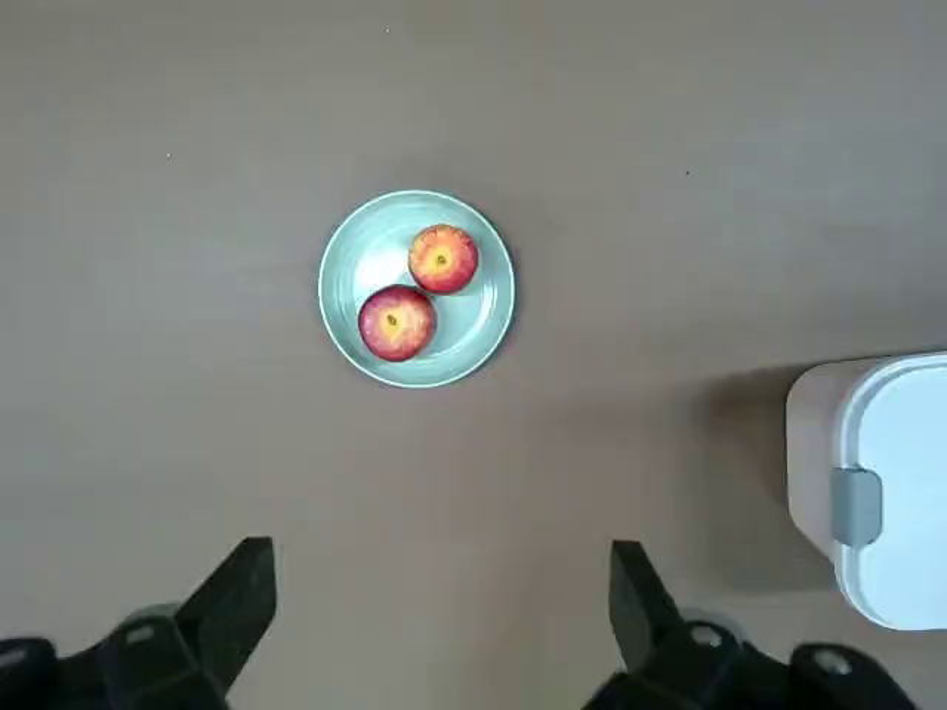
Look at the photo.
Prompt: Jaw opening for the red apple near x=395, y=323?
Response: The red apple near x=395, y=323 measures 74 mm across.

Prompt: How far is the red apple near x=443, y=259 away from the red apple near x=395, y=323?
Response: The real-world distance between the red apple near x=443, y=259 and the red apple near x=395, y=323 is approximately 75 mm.

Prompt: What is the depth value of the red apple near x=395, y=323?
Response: The z-distance from the camera to the red apple near x=395, y=323 is 545 mm.

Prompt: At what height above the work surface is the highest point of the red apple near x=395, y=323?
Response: The top of the red apple near x=395, y=323 is 70 mm above the work surface.

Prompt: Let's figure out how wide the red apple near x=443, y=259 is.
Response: Measured across, the red apple near x=443, y=259 comes to 62 mm.

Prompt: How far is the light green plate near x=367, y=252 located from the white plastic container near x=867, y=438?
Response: The distance from the light green plate near x=367, y=252 to the white plastic container near x=867, y=438 is 490 mm.

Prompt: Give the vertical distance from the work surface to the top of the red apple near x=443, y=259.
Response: Measured up from the work surface, the highest point of the red apple near x=443, y=259 is at 71 mm.

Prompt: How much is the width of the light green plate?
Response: Edge to edge, the light green plate spans 199 mm.

